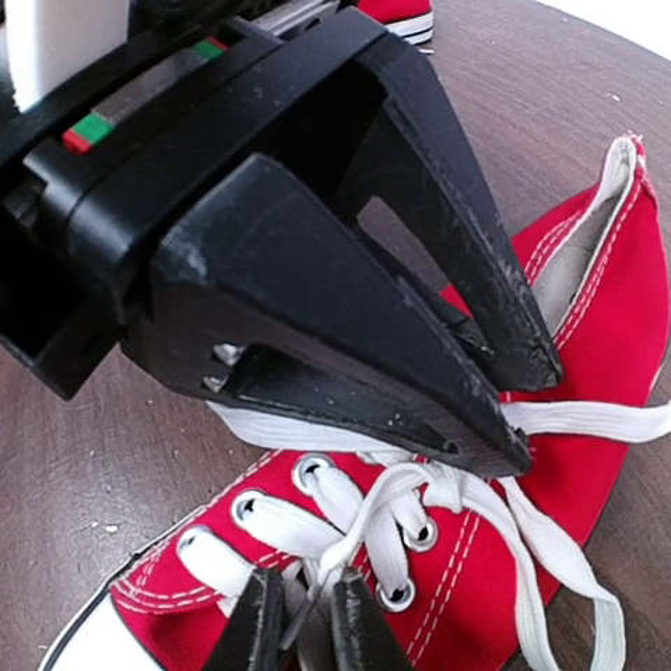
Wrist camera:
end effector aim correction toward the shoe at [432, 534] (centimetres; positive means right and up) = (+3, +0)
